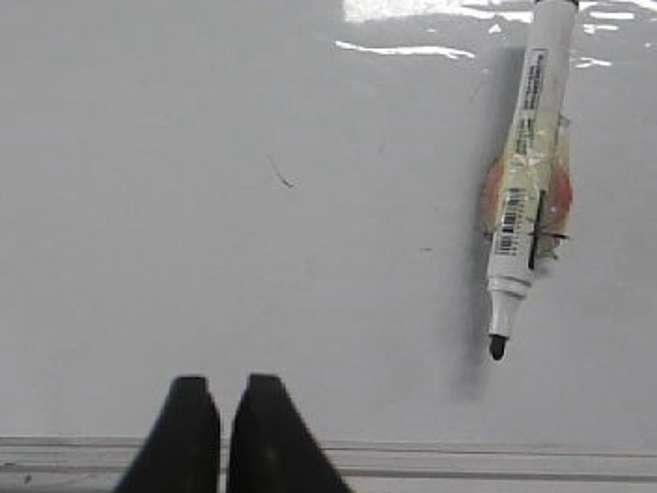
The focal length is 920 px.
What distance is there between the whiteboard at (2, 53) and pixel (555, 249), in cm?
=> around 21.9 cm
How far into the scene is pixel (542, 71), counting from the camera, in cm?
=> around 33.4 cm
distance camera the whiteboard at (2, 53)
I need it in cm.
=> around 34.3 cm
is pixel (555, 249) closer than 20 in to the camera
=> yes
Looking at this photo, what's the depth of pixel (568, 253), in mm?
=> around 341 mm
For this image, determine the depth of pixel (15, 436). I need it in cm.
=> around 30.4 cm
